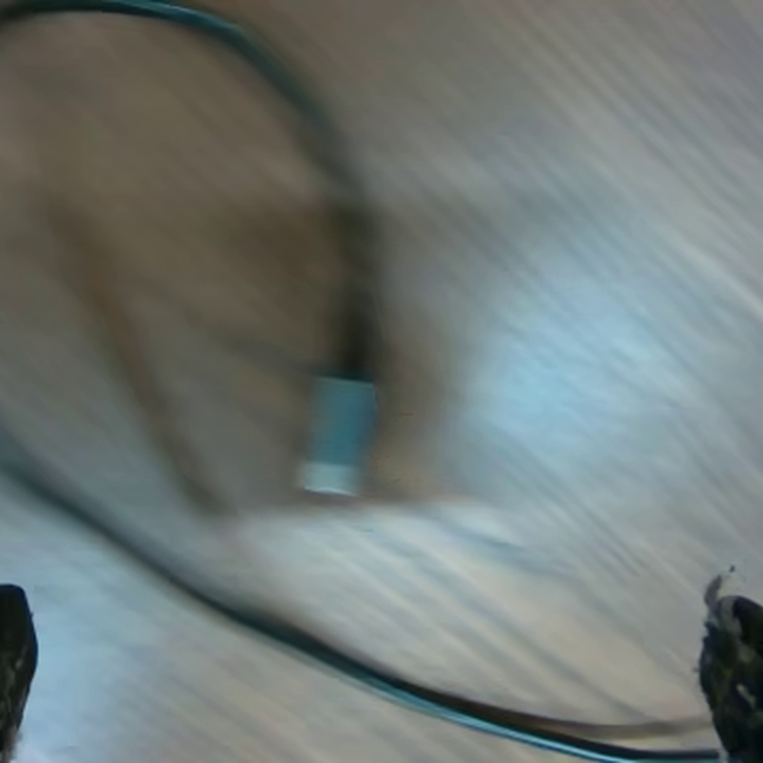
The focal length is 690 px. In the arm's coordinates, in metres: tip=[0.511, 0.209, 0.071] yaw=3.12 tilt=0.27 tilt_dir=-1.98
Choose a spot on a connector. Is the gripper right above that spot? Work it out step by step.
Connector: pixel (346, 395)
Going straight down, the gripper lands at: (338, 459)
Gap right in the picture ~ 0.002 m
Gap up in the picture ~ 0.016 m
Picture right, in the arm's axes = (cos(yaw), sin(yaw)) = (cos(3.12), sin(3.12)) = (-1.000, 0.022)
Picture up, in the arm's axes = (-sin(yaw), cos(yaw)) = (-0.022, -1.000)
Move = gap right * picture right + gap up * picture up = 0.002 * (-1.000, 0.022) + 0.016 * (-0.022, -1.000) = (-0.002, -0.016) m
Target = tip + move = (0.511, 0.209) + (-0.002, -0.016) = (0.509, 0.193) m
Distance to move = sqrt((-0.002)**2 + (-0.016)**2) = 0.016 m
Lined up (within 0.02 m)? 0.016 < 0.02, so yes
